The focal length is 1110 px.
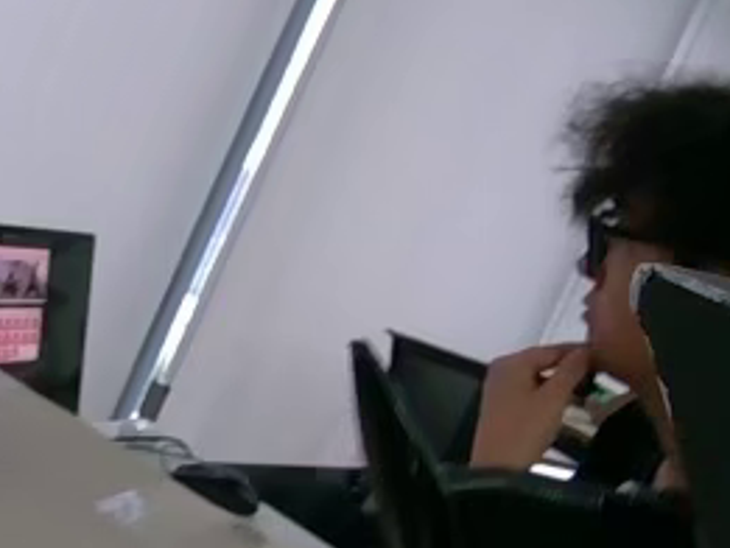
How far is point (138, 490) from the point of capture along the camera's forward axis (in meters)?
0.752

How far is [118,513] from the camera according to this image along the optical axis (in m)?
0.697

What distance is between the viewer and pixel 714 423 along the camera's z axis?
0.097 m

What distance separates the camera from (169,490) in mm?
781

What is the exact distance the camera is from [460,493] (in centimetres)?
22.5
